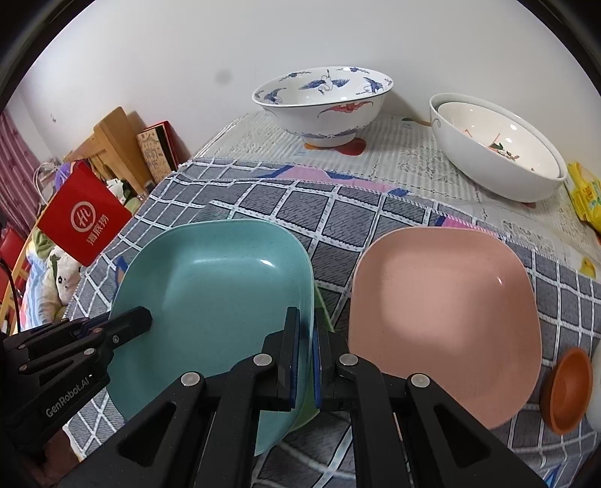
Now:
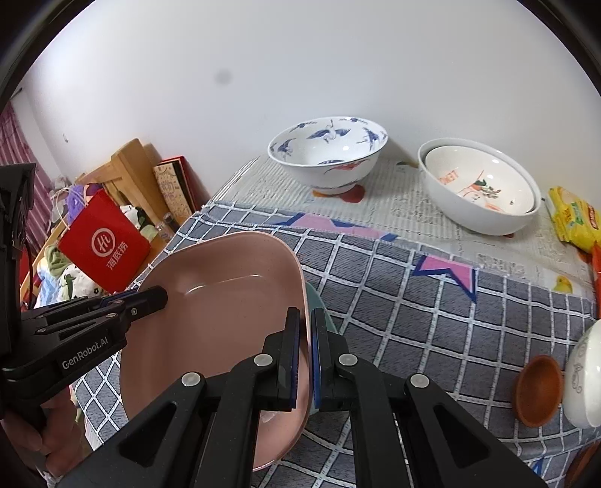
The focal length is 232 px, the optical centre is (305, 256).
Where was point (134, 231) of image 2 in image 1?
[116, 203]
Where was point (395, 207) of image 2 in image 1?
[402, 162]
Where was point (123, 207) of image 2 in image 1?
[109, 182]
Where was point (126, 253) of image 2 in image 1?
[107, 226]
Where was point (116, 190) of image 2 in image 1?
[102, 164]
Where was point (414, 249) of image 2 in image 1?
[430, 208]
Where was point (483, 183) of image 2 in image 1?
[500, 147]
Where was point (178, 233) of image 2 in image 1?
[151, 196]
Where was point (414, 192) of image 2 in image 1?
[423, 148]
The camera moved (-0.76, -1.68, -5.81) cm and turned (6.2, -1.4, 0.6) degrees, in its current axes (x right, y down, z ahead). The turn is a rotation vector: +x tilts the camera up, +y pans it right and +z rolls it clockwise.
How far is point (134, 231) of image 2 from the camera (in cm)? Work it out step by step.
In image 1: (116, 203)
Lens distortion: too large to triangulate
Depth by eye ≈ 58.4 cm
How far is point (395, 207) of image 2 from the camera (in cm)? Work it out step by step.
In image 1: (402, 162)
Lens distortion: too large to triangulate
Depth by eye ≈ 30.5 cm
